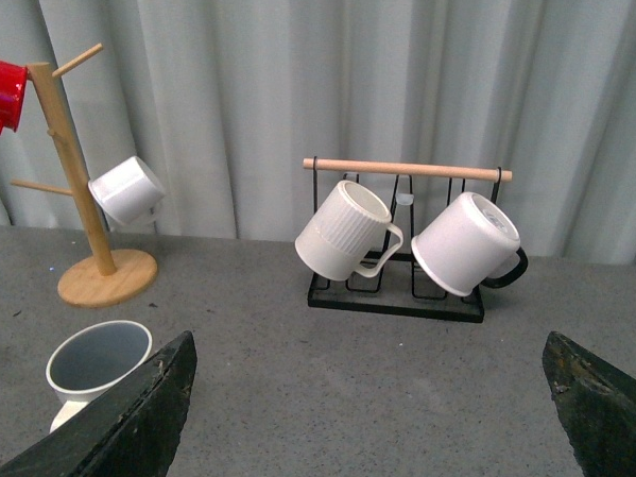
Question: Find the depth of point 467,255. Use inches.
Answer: The depth is 17.7 inches.

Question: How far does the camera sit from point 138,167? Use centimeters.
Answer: 53.9 centimeters, roughly.

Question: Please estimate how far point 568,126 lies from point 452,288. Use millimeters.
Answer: I get 303 millimeters.

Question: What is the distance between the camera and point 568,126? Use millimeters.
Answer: 574 millimeters or so.

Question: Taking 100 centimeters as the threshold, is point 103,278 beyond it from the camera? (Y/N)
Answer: N

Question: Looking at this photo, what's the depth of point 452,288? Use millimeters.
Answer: Depth: 472 millimeters.

